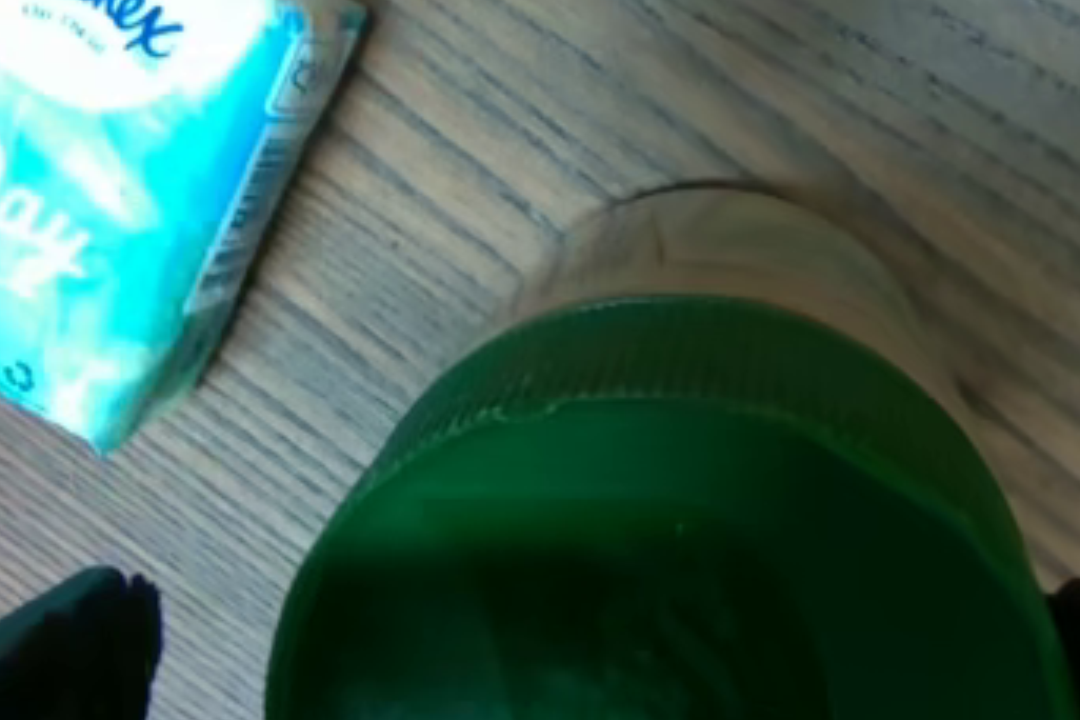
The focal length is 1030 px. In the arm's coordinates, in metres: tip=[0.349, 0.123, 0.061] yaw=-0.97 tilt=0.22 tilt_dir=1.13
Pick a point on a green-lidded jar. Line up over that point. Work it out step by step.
Green-lidded jar: pixel (664, 611)
Going straight down, the gripper lands at: (614, 630)
Gap right in the picture: about 0.006 m
Gap up in the picture: about 0.013 m
Picture right, in the arm's axes = (cos(yaw), sin(yaw)) = (cos(-0.97), sin(-0.97)) = (0.565, -0.825)
Picture up, in the arm's axes = (-sin(yaw), cos(yaw)) = (0.825, 0.565)
Move = gap right * picture right + gap up * picture up = 0.006 * (0.565, -0.825) + 0.013 * (0.825, 0.565) = (0.014, 0.002) m
Target = tip + move = (0.349, 0.123) + (0.014, 0.002) = (0.363, 0.125) m
Distance to move = sqrt(0.014^2 + 0.002^2) = 0.014 m
Lined up before the move (within 0.02 m)? 0.014 < 0.02, so yes
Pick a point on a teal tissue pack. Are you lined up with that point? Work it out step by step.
Teal tissue pack: pixel (124, 52)
Going straight down, the gripper lands at: (614, 630)
Gap right in the picture: about -0.070 m
Gap up in the picture: about 0.050 m
Picture right, in the arm's axes = (cos(yaw), sin(yaw)) = (cos(-0.97), sin(-0.97)) = (0.565, -0.825)
Picture up, in the arm's axes = (-sin(yaw), cos(yaw)) = (0.825, 0.565)
Move = gap right * picture right + gap up * picture up = -0.070 * (0.565, -0.825) + 0.050 * (0.825, 0.565) = (0.002, 0.086) m
Target = tip + move = (0.349, 0.123) + (0.002, 0.086) = (0.351, 0.209) m
Distance to move = sqrt(0.002^2 + 0.086^2) = 0.086 m
Lined up (within 0.02 m)? 0.086 >= 0.02, so no
